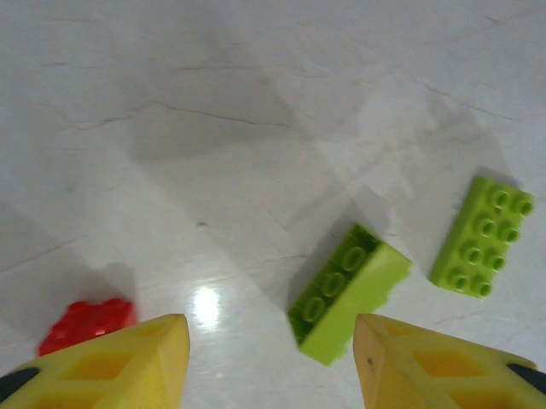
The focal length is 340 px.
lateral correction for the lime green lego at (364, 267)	Right
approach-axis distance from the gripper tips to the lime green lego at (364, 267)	5.3 cm
